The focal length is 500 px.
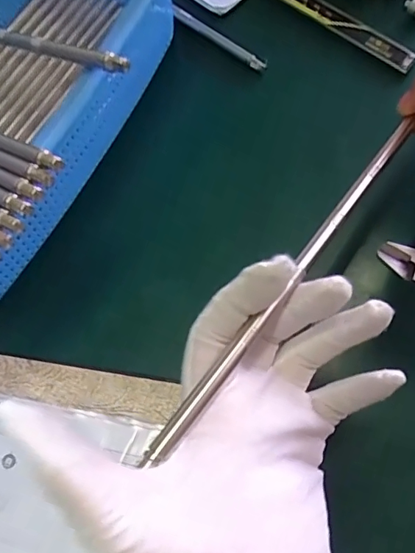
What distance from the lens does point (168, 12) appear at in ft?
1.18

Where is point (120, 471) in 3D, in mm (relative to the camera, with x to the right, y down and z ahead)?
(-26, 63, 154)

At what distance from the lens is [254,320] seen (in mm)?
196

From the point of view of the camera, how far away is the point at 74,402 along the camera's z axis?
0.28 m

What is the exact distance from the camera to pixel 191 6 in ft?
1.22

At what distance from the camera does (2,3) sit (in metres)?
0.40

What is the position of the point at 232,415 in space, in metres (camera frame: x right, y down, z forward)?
(0.011, 0.055, 0.187)

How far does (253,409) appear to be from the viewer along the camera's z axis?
193 mm

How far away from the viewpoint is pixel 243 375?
0.20 m

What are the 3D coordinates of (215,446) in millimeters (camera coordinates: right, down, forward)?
(4, 65, 179)

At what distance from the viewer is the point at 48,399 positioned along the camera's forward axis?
0.28 m

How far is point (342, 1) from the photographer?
1.143ft
